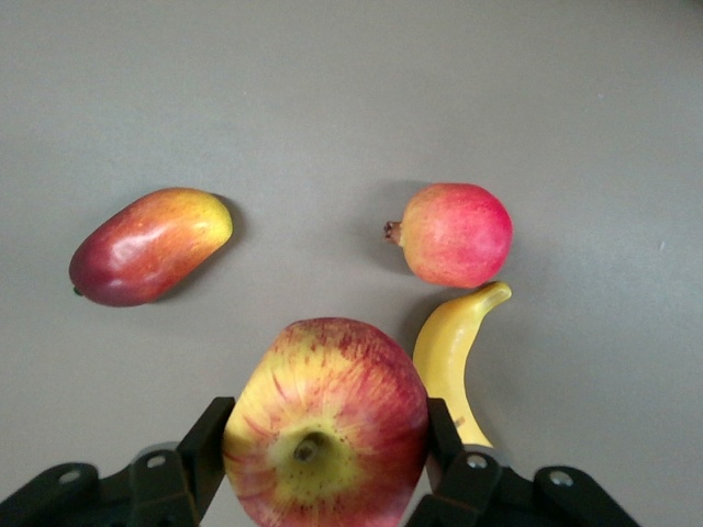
Is a rightward move in the image the correct choice for getting from the banana to the apple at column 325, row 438?
no
Which direction should the pinkish-red round fruit at column 453, row 235 be pushed, away from the camera or toward the camera, so it ends up the same distance from the lens as the apple?
toward the camera
If I put my fingers on the right side of the banana, from the camera's view, are they between the banana and the apple?
no
If someone wrongly assumed the banana and the apple were equally far from the camera, would they underestimate or overestimate how big the banana is compared with the apple?
underestimate
Cropping slivers off the image's upper edge, which object is lost sooner, the apple or the pinkish-red round fruit at column 453, row 235?
the pinkish-red round fruit
